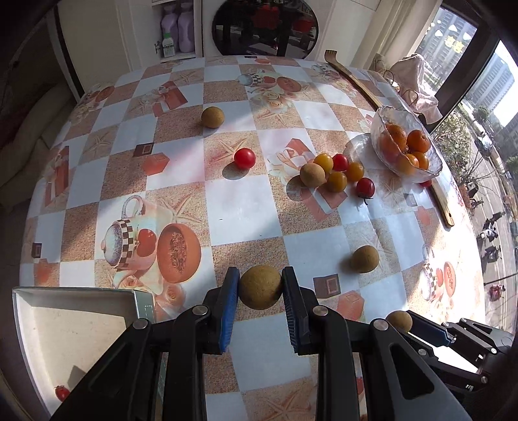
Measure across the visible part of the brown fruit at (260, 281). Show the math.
Real span ≈ 2.7 cm
Edge pixels: (260, 264), (260, 310)
Apparent span = 310 - 264 = 46 px
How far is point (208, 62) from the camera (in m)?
0.287
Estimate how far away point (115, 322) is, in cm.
12.7
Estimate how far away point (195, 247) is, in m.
0.165
